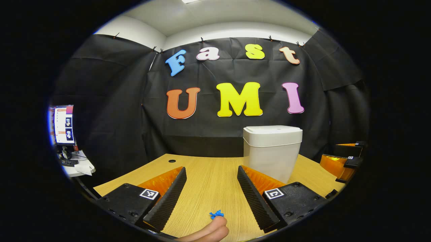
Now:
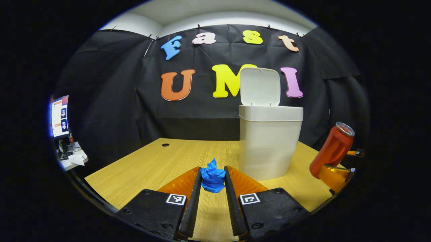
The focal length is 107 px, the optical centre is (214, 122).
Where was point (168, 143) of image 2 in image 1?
[175, 159]
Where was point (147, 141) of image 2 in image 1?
[154, 157]
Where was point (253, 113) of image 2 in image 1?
[256, 139]
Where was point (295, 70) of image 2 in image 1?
[296, 85]
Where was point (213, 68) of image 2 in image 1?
[217, 86]
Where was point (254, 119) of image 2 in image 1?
[257, 145]
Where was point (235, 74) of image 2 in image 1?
[239, 92]
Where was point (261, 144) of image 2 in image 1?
[263, 165]
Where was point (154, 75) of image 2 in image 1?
[160, 91]
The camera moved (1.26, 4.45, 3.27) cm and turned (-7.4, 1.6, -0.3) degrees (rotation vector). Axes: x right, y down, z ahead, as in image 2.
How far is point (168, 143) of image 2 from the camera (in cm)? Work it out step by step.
Match in image 1: (175, 159)
Lens distortion: too large to triangulate
Estimated depth: about 65.2 cm
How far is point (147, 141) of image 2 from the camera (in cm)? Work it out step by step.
Match in image 1: (154, 157)
Lens distortion: too large to triangulate
Estimated depth: about 78.9 cm
